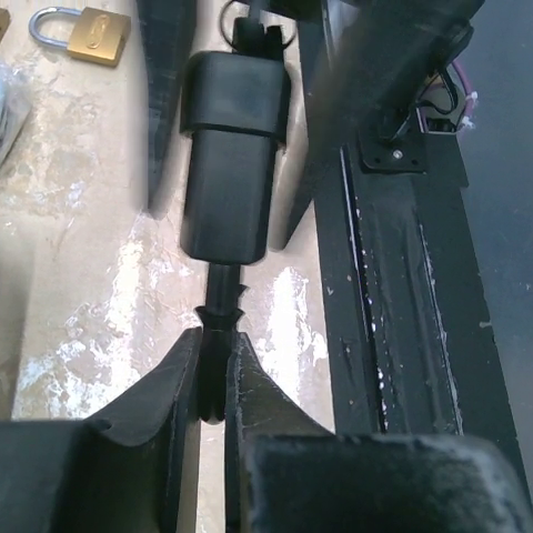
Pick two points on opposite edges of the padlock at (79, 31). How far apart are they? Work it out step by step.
True size ≈ 10.4 cm
Opposite edges: (31, 21), (124, 42)
Size in pixels = √((124 − 31)² + (42 − 21)²) = 95 px
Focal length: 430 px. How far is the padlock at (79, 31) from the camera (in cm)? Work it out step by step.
Depth = focal length × true size / size in pixels = 430 × 10.4 / 95 = 47.1 cm
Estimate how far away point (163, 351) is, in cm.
35.3
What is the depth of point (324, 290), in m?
0.394
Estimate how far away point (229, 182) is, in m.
0.103
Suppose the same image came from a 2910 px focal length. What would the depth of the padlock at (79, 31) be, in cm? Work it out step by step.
Depth = focal length × true size / size in pixels = 2910 × 10.4 / 95 = 318.6 cm
